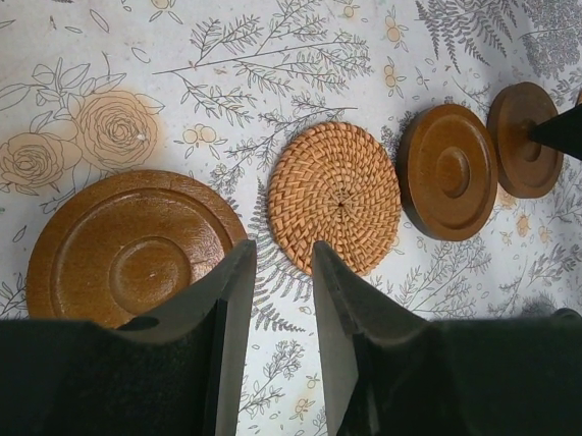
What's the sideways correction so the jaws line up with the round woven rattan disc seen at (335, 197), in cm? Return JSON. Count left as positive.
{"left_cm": -3.3}
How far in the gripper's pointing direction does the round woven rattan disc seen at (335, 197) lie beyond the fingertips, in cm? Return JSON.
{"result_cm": 8.7}
